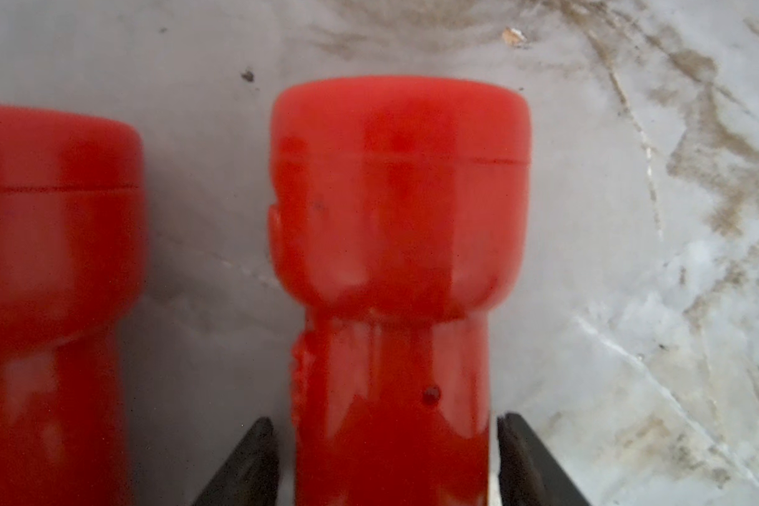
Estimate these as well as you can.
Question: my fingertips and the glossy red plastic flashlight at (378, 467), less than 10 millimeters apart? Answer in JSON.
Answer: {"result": false}

